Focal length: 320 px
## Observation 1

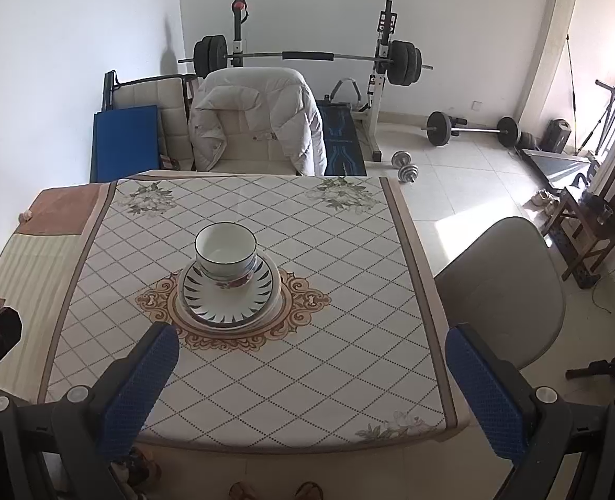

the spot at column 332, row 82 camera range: 2.25 m
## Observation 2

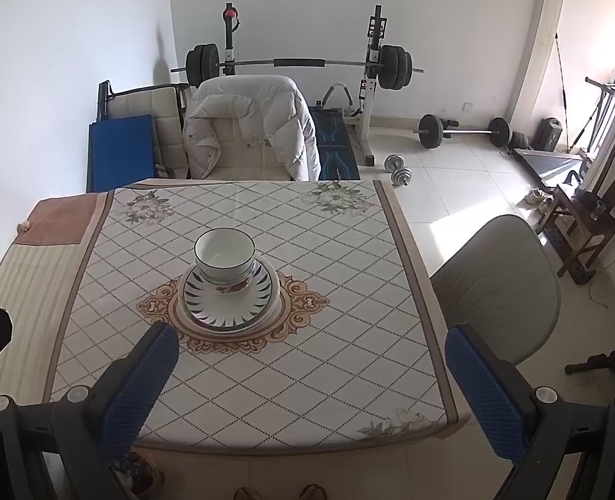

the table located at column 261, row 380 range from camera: 0.55 m
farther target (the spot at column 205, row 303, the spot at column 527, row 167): The spot at column 527, row 167
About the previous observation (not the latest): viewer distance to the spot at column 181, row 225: 0.77 m
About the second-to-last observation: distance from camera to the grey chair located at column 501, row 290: 0.69 m
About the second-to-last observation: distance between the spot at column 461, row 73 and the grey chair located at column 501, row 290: 2.34 m
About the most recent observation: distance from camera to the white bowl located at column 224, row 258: 0.58 m
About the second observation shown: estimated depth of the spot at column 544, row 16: 1.63 m
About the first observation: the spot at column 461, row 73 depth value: 2.21 m
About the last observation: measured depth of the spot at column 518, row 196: 2.12 m
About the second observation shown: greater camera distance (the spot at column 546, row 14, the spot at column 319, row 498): The spot at column 546, row 14
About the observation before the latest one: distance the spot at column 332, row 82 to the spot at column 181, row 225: 1.98 m
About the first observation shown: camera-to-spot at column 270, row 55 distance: 1.87 m
